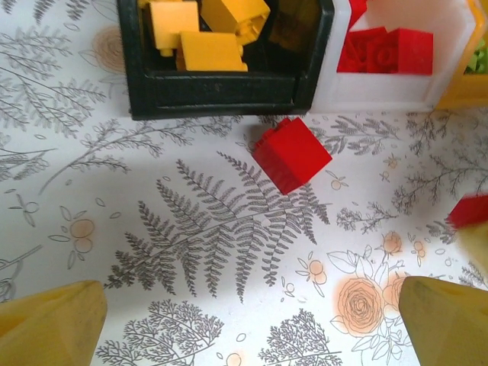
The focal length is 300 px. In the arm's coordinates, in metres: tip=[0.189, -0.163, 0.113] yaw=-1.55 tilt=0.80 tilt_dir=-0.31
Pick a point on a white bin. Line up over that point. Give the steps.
White bin: at (381, 90)
Where the gripper would land: (200, 284)
Gap right in the image ~ 0.124 m
Gap up in the image ~ 0.134 m
Image right, in the arm's axes = (cos(yaw), sin(yaw)) = (cos(-1.55), sin(-1.55)) = (0.021, -1.000)
Image up, in the arm's axes = (-sin(yaw), cos(yaw)) = (1.000, 0.021)
Move = gap right * image right + gap up * image up = 0.124 * (0.021, -1.000) + 0.134 * (1.000, 0.021) = (0.137, -0.121) m
Goal = tip + move = (0.189, -0.163) + (0.137, -0.121) = (0.326, -0.284) m
Length of the move = sqrt(0.137**2 + (-0.121)**2) = 0.183 m
Already lined up (within 0.02 m)? 0.183 >= 0.02, so no
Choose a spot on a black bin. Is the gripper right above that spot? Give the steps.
Black bin: at (222, 90)
Where the gripper would land: (200, 284)
Gap right in the image ~ 0.003 m
Gap up in the image ~ 0.114 m
Image right, in the arm's axes = (cos(yaw), sin(yaw)) = (cos(-1.55), sin(-1.55)) = (0.021, -1.000)
Image up, in the arm's axes = (-sin(yaw), cos(yaw)) = (1.000, 0.021)
Move = gap right * image right + gap up * image up = 0.003 * (0.021, -1.000) + 0.114 * (1.000, 0.021) = (0.114, -0.001) m
Goal = tip + move = (0.189, -0.163) + (0.114, -0.001) = (0.303, -0.164) m
Length of the move = sqrt(0.114**2 + (-0.001)**2) = 0.114 m
Lined up (within 0.02 m)? 0.114 >= 0.02, so no
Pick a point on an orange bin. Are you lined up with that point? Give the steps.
Orange bin: at (461, 92)
Where the gripper would land: (200, 284)
Gap right in the image ~ 0.207 m
Gap up in the image ~ 0.148 m
Image right, in the arm's axes = (cos(yaw), sin(yaw)) = (cos(-1.55), sin(-1.55)) = (0.021, -1.000)
Image up, in the arm's axes = (-sin(yaw), cos(yaw)) = (1.000, 0.021)
Move = gap right * image right + gap up * image up = 0.207 * (0.021, -1.000) + 0.148 * (1.000, 0.021) = (0.152, -0.204) m
Goal = tip + move = (0.189, -0.163) + (0.152, -0.204) = (0.341, -0.367) m
Length of the move = sqrt(0.152**2 + (-0.204)**2) = 0.254 m
Lined up (within 0.02 m)? 0.254 >= 0.02, so no
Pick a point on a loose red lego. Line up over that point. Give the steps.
Loose red lego: at (293, 155)
Where the gripper would land: (200, 284)
Gap right in the image ~ 0.054 m
Gap up in the image ~ 0.080 m
Image right, in the arm's axes = (cos(yaw), sin(yaw)) = (cos(-1.55), sin(-1.55)) = (0.021, -1.000)
Image up, in the arm's axes = (-sin(yaw), cos(yaw)) = (1.000, 0.021)
Move = gap right * image right + gap up * image up = 0.054 * (0.021, -1.000) + 0.080 * (1.000, 0.021) = (0.081, -0.052) m
Goal = tip + move = (0.189, -0.163) + (0.081, -0.052) = (0.270, -0.215) m
Length of the move = sqrt(0.081**2 + (-0.052)**2) = 0.096 m
Already lined up (within 0.02 m)? 0.096 >= 0.02, so no
